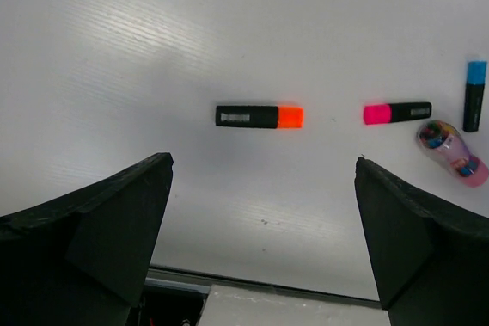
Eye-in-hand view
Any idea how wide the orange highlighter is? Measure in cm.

2.5

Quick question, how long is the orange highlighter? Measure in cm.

10.4

